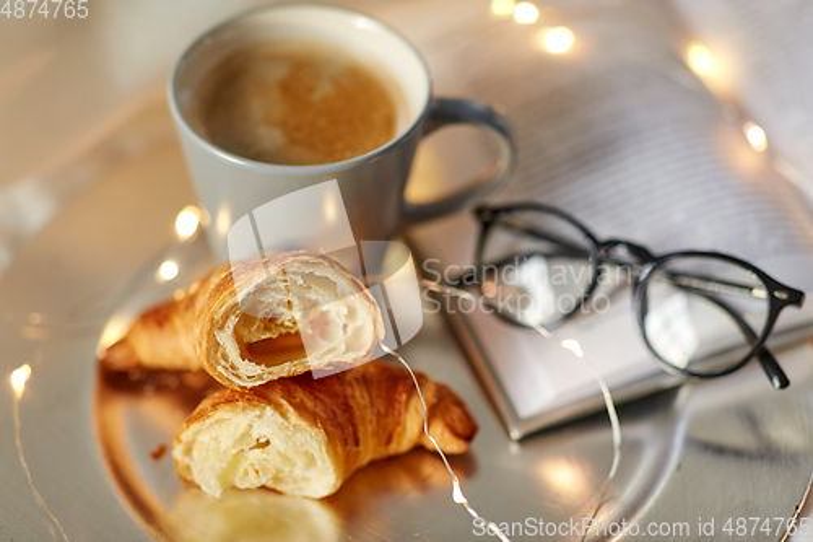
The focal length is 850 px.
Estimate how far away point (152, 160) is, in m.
0.379
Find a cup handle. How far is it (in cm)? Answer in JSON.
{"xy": [483, 181], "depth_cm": 34.3}
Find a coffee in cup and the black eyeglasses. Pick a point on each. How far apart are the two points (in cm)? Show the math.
Coffee in cup: pixel (296, 103), depth ≈ 31.7 cm
Black eyeglasses: pixel (665, 288), depth ≈ 34.5 cm
Difference across the image ≈ 16.3 cm
Depth difference = 34.5 − 31.7 = 2.8 cm
Total distance = √(difference across the image² + depth difference²) = √(16.3² + 2.8²) = 16.5 cm
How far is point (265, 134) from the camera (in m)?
0.304
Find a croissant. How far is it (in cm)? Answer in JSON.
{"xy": [316, 430], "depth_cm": 25.3}
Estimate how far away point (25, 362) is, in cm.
29.9
